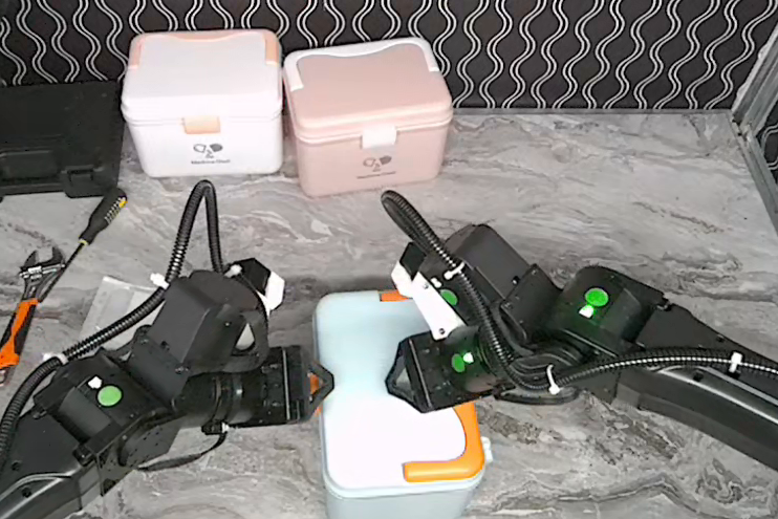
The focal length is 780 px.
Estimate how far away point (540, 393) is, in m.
0.56
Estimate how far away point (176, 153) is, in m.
1.10
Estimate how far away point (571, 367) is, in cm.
51.8
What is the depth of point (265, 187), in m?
1.14
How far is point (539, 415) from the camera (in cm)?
92.4
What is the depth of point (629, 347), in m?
0.51
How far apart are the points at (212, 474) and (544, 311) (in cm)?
47.6
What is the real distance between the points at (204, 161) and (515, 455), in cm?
56.8
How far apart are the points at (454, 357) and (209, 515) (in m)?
0.38
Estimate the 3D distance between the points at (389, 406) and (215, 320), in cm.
26.0
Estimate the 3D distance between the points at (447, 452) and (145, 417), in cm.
32.7
